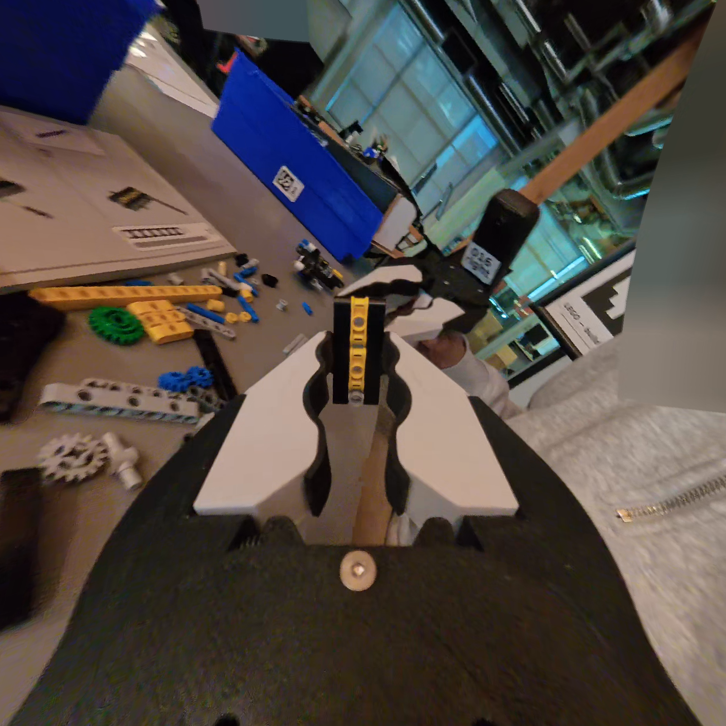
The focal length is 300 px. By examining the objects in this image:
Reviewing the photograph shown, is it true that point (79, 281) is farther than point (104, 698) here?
Yes

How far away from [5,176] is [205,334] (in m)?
0.119

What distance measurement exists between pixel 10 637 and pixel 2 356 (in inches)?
3.44

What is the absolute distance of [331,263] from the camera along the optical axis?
0.473 meters

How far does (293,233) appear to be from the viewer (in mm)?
433

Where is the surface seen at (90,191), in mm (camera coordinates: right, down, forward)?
(-171, -108, 192)

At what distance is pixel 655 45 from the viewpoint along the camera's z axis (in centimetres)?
250.1

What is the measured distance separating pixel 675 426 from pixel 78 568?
0.299 metres

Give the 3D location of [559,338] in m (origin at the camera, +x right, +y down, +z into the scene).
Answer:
(0.459, -0.057, 0.711)

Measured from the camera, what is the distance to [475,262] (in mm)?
307

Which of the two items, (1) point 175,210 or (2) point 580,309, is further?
(2) point 580,309

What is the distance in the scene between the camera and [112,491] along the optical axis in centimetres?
11.3

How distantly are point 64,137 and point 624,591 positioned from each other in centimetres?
34.8

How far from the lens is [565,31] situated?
313.8 centimetres

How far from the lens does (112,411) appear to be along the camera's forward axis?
12.7 centimetres

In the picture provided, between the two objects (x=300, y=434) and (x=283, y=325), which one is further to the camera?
(x=283, y=325)

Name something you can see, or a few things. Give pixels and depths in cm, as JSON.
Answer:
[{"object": "black-and-yellow lego assembly", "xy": [358, 349], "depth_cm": 14.6}, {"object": "instruction booklet", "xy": [98, 220], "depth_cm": 18.1}, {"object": "grey beam", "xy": [118, 400], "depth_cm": 12.7}, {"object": "green gear", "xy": [115, 325], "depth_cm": 14.7}, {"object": "long yellow beam", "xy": [125, 293], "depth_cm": 16.2}, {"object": "grey gear", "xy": [72, 457], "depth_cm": 10.5}]

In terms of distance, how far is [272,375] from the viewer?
10.2 centimetres
